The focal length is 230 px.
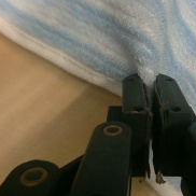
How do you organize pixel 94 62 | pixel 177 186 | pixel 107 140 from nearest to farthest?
1. pixel 107 140
2. pixel 177 186
3. pixel 94 62

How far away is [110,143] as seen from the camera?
0.069 m

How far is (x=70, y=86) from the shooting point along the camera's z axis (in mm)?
127

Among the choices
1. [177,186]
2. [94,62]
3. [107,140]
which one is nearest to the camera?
[107,140]

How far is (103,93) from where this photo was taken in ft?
0.391

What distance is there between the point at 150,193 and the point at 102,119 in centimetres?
4.2

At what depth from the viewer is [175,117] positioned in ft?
0.255

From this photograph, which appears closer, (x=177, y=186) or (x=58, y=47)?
(x=177, y=186)

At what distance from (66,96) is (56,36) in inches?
1.31

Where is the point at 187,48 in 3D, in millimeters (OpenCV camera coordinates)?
(51, -28, 127)

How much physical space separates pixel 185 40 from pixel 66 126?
0.083 meters

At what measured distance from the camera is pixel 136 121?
0.266ft

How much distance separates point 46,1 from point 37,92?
0.050 m

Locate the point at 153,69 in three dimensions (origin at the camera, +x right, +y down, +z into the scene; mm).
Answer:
(29, -15, 117)

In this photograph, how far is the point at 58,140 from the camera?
131 millimetres

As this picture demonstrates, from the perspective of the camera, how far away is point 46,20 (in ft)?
0.415

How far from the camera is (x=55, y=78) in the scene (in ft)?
0.416

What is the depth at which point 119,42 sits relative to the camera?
0.390 ft

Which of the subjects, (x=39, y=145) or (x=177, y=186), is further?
(x=39, y=145)

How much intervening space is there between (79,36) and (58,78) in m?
0.024

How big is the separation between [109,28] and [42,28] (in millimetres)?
36

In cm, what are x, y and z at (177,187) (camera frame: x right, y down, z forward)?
(3.5, 4.0, 10.1)
